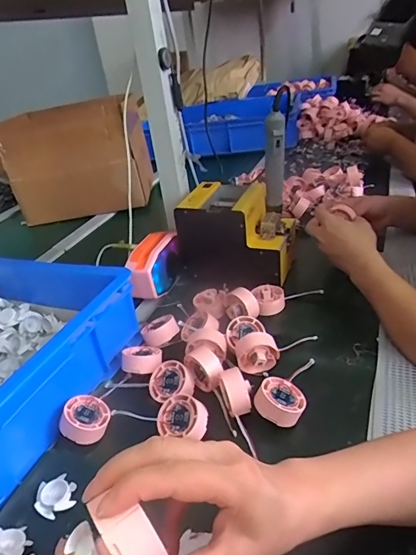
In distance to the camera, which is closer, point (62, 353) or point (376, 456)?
point (376, 456)

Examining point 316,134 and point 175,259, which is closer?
point 175,259

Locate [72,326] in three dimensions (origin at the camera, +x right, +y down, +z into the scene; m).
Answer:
(-0.162, 0.059, 0.501)

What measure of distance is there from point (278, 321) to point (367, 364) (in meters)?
0.14

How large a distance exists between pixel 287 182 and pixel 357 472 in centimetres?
75.8

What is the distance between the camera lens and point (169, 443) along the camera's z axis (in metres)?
0.24

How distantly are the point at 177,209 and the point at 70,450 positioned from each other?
1.285 feet

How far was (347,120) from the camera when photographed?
4.543 ft

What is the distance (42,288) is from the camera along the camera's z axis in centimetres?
67.3

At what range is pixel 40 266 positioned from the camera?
65.5 centimetres

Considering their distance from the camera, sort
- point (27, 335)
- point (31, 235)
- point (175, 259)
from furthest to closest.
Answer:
point (31, 235), point (175, 259), point (27, 335)

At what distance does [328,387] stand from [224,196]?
0.39 meters

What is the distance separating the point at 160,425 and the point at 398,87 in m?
1.36

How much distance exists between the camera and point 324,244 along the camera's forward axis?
24.94 inches

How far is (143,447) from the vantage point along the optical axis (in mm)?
245

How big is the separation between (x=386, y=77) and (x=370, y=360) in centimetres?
122.4

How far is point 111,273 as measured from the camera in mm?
587

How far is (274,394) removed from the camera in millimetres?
473

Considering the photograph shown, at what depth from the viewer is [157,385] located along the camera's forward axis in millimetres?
525

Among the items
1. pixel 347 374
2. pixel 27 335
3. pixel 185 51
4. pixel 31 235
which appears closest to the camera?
pixel 347 374

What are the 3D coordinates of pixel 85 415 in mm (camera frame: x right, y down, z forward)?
(-144, 162, 492)

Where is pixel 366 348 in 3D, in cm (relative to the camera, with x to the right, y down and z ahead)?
(20.6, 9.2, 54.2)

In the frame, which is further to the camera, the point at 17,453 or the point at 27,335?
the point at 27,335
